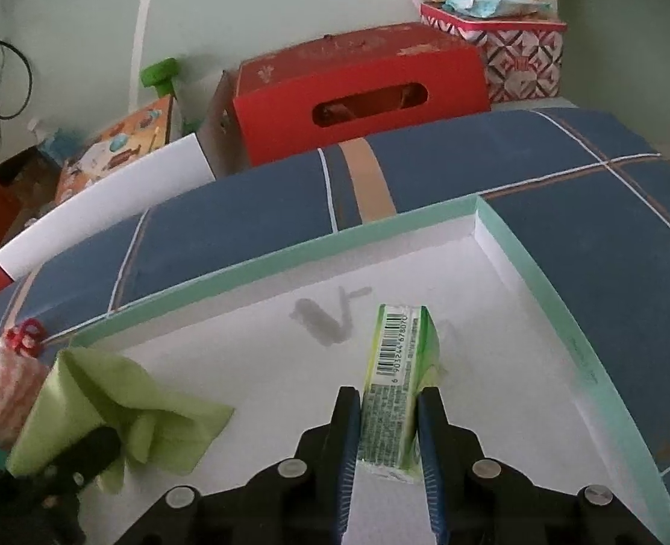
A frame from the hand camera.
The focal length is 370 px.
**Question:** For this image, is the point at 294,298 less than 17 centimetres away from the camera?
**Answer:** no

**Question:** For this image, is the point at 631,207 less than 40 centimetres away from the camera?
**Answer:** yes

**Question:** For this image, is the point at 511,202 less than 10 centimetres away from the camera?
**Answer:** no

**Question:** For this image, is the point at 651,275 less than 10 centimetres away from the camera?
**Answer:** no

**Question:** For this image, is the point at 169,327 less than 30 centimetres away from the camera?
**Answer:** yes

